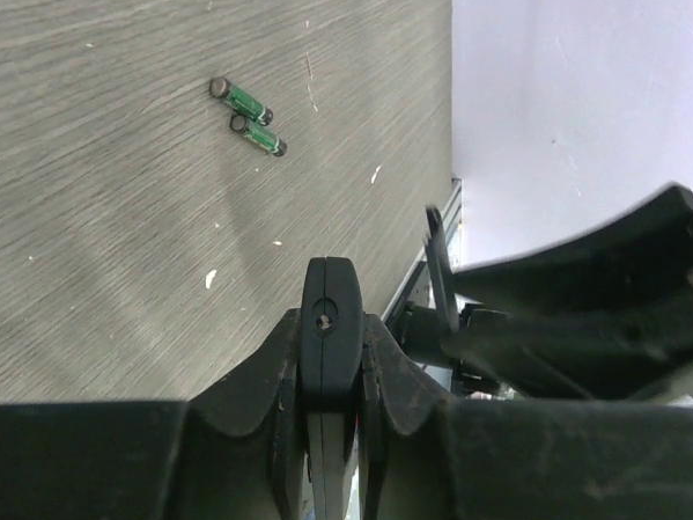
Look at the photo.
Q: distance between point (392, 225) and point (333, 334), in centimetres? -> It comes to 41.1 centimetres.
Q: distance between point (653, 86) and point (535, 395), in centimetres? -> It comes to 53.4 centimetres.
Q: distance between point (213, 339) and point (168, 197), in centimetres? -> It comes to 8.4 centimetres.
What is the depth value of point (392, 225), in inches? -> It's roughly 20.0 inches from the lens.
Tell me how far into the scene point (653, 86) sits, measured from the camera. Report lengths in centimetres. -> About 60.1 centimetres from the camera.
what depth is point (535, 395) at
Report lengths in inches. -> Somewhere near 9.3 inches.
